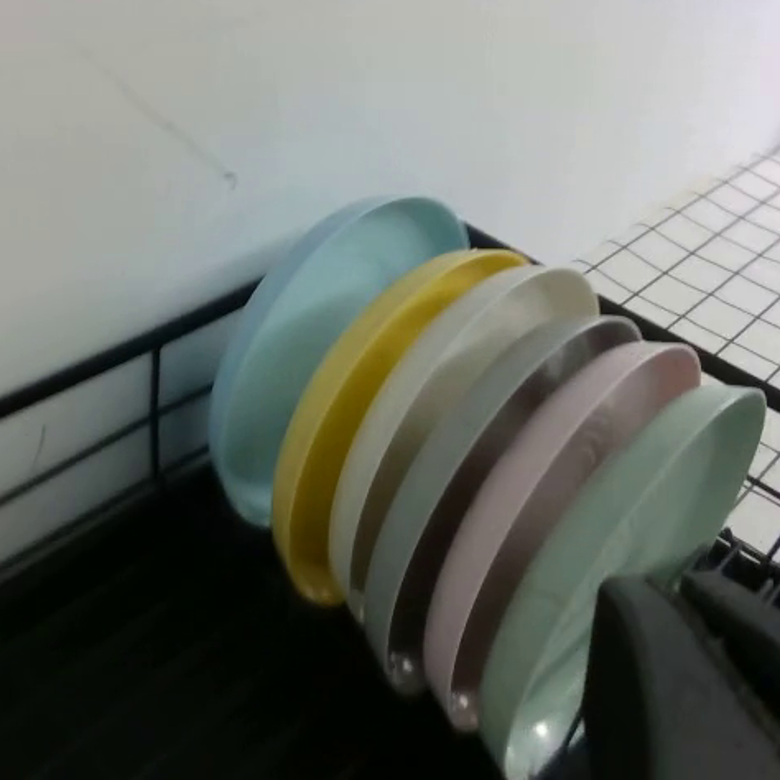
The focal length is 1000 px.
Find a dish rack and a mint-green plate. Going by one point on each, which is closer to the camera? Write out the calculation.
Dish rack: at (142, 647), depth ≈ 52.1 cm
Mint-green plate: at (701, 463), depth ≈ 43.1 cm
Comparison: 43.1 < 52.1
Closer: mint-green plate
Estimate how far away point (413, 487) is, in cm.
39.0
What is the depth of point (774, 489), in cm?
66.3
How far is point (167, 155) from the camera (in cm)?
44.8
